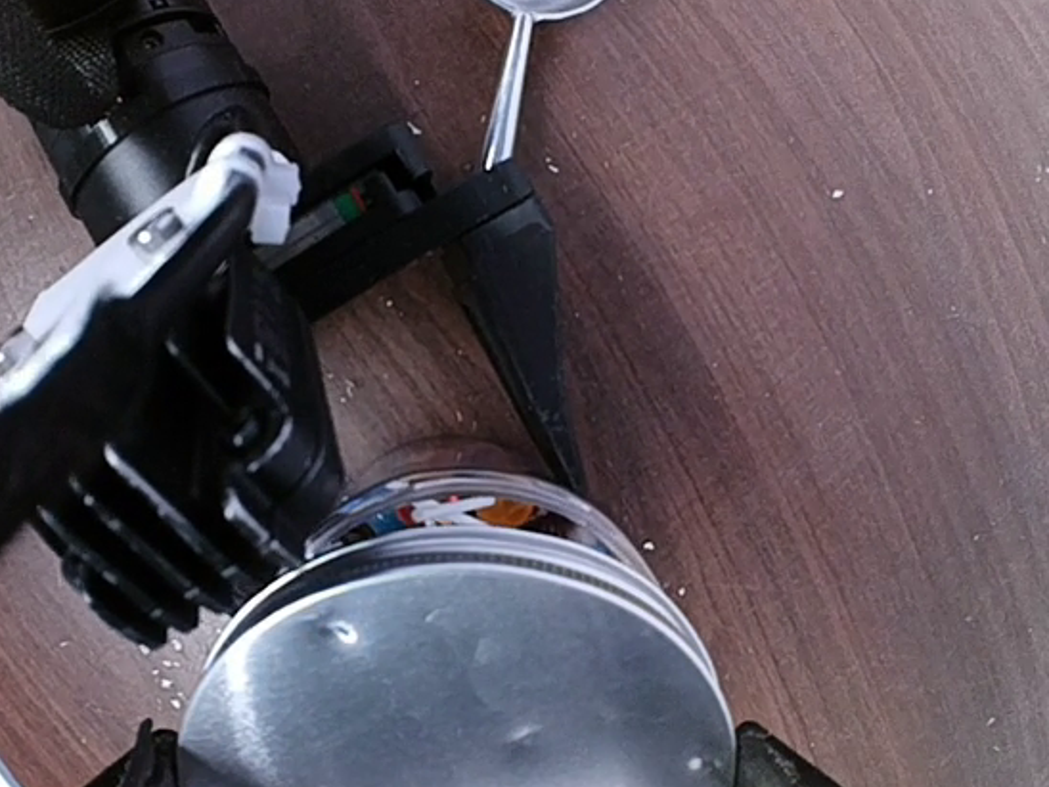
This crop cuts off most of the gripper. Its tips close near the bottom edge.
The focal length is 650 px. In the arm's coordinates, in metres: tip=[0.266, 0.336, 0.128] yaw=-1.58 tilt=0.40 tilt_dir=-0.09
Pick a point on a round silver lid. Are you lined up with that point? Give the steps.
Round silver lid: pixel (460, 707)
Going straight down, the gripper lands at: (456, 772)
Offset right in the picture ≈ 0.001 m
Offset up in the picture ≈ 0.019 m
Picture right, in the arm's axes = (cos(yaw), sin(yaw)) = (cos(-1.58), sin(-1.58)) = (-0.009, -1.000)
Picture up, in the arm's axes = (-sin(yaw), cos(yaw)) = (1.000, -0.009)
Move = offset right * picture right + offset up * picture up = 0.001 * (-0.009, -1.000) + 0.019 * (1.000, -0.009) = (0.019, -0.001) m
Goal = tip + move = (0.266, 0.336) + (0.019, -0.001) = (0.285, 0.335) m
Distance to move = sqrt(0.019^2 + (-0.001)^2) = 0.019 m
Lined up (within 0.02 m)? 0.019 < 0.02, so yes
